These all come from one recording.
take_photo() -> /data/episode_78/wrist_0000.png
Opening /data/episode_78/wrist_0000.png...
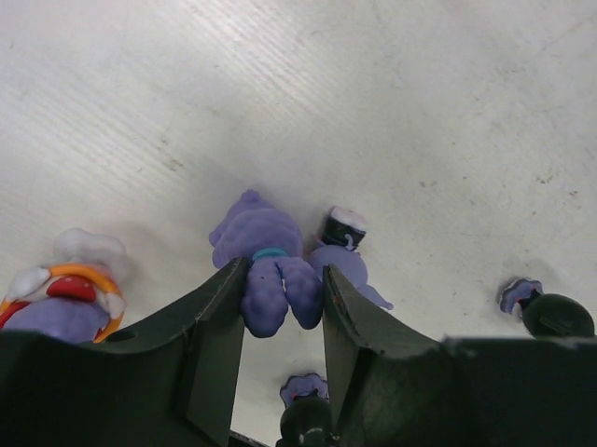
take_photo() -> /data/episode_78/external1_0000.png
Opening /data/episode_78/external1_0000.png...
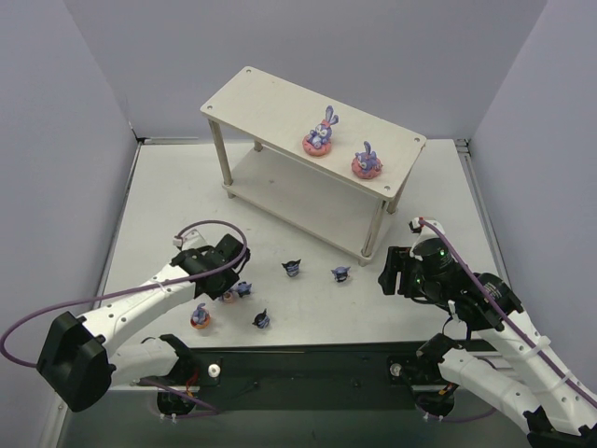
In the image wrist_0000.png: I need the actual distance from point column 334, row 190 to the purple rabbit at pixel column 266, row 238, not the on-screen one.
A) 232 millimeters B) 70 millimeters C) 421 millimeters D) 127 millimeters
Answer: B
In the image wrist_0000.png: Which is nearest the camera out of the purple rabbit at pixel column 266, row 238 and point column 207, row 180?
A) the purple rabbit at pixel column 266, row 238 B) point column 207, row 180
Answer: A
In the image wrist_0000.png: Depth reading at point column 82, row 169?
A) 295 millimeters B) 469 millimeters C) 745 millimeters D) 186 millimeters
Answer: D
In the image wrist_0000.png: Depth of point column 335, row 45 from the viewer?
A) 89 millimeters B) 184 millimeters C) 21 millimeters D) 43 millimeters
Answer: B
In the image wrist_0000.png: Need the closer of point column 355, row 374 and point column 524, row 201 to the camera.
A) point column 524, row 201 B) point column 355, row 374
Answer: B
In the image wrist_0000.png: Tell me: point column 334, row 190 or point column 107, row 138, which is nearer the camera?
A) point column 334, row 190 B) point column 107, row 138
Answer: B
